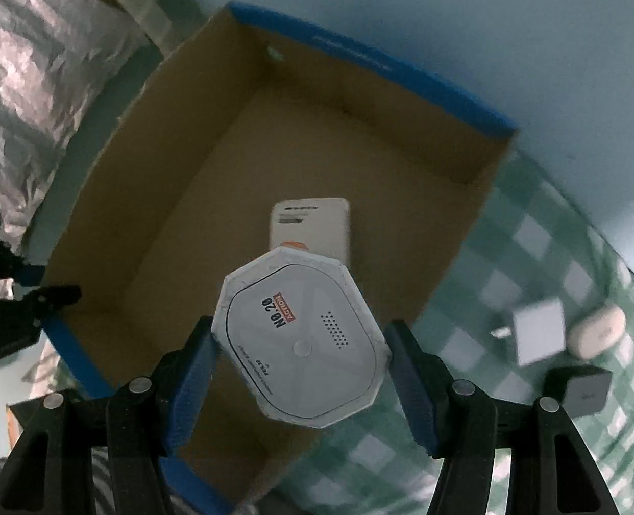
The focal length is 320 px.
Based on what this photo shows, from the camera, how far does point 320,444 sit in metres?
0.244

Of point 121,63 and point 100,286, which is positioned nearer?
point 100,286

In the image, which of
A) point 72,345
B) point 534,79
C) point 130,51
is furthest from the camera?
point 130,51

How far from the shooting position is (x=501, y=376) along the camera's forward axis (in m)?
0.225

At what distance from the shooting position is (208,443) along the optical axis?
204mm

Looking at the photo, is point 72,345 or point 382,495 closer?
point 72,345

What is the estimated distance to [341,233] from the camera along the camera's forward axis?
227mm

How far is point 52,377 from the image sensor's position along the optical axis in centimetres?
64.7

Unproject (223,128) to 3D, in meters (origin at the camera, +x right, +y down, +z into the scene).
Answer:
(-0.088, -0.122, 0.273)

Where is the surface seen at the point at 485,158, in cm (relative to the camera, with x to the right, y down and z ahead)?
(11.3, -6.5, 18.1)

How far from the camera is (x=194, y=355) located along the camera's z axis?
8.8 centimetres

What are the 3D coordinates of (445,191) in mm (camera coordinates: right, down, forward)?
(107, -54, 243)

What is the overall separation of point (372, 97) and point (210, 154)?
0.534 feet

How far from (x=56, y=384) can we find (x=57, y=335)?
798 millimetres

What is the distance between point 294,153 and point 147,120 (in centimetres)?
12.8

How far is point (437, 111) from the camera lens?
171 mm

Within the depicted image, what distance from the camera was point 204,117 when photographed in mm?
242

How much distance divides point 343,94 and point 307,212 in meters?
0.100

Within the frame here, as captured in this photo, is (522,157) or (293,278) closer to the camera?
(293,278)

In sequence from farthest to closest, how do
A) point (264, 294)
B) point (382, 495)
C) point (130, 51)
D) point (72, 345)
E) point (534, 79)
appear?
point (130, 51) → point (382, 495) → point (72, 345) → point (534, 79) → point (264, 294)

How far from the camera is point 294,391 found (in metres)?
0.102

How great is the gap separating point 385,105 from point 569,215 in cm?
20.2

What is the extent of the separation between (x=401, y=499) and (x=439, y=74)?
0.386 meters
